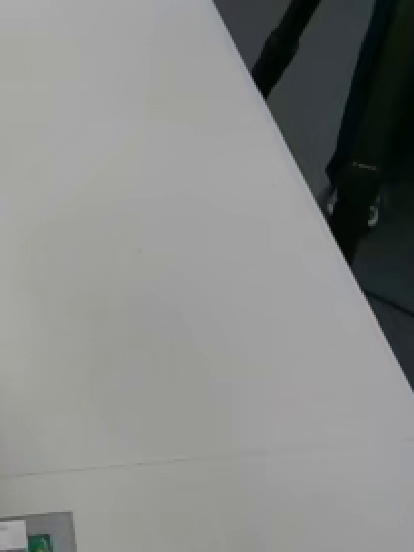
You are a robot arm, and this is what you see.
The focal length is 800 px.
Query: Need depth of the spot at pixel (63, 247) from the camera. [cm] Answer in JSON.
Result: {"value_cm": 67.9}
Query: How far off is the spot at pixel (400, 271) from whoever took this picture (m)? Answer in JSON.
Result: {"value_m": 1.844}
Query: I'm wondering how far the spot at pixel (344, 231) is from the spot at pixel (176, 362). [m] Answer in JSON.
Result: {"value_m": 0.552}
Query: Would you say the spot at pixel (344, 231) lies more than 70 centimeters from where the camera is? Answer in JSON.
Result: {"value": true}
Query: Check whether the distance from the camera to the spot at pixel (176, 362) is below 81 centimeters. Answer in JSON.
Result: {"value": true}
